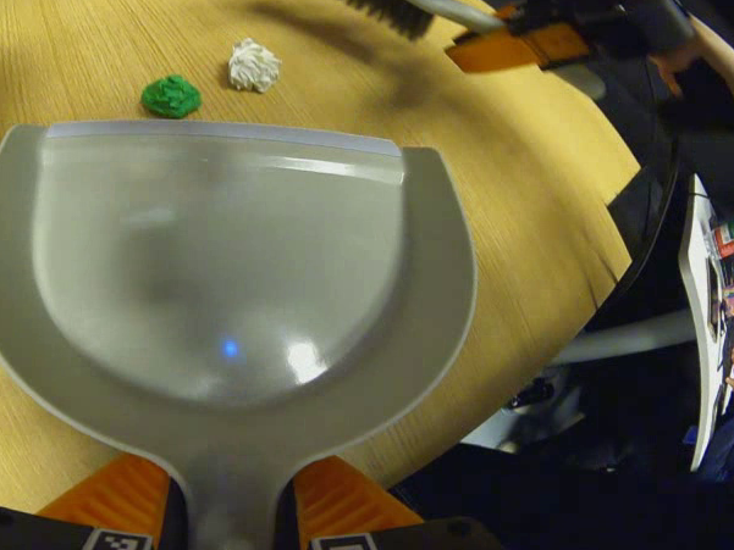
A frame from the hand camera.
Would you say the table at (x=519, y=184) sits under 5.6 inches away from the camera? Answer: no
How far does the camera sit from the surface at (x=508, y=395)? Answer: around 9.8 inches
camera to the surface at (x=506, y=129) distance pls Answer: around 12.7 inches
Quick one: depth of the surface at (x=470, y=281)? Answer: around 5.5 inches
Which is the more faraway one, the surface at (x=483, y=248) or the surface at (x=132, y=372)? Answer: the surface at (x=483, y=248)
